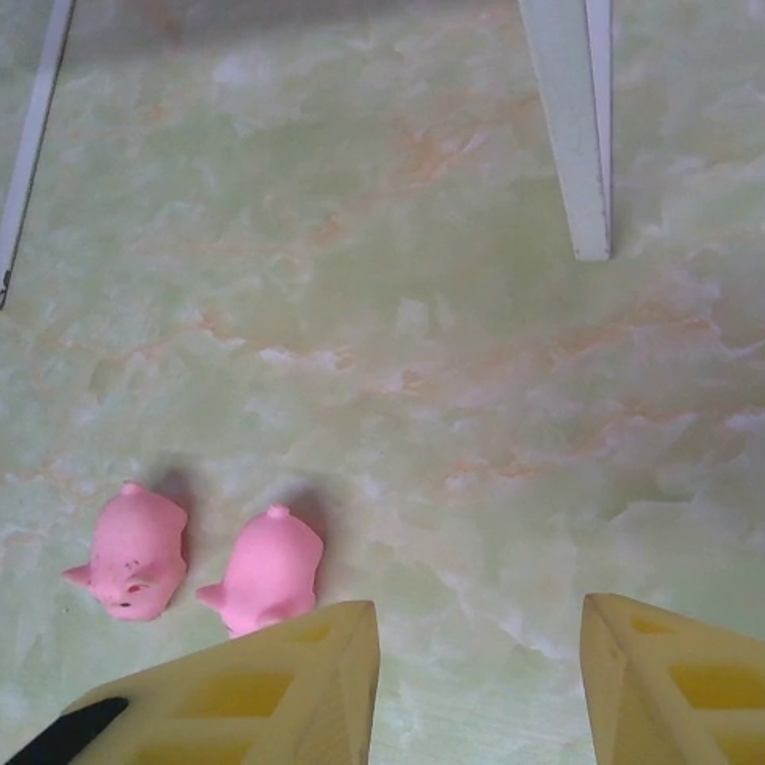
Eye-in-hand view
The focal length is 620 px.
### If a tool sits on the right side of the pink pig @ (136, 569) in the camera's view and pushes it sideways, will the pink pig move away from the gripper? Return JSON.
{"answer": "yes"}

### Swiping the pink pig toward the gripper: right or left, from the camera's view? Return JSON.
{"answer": "right"}

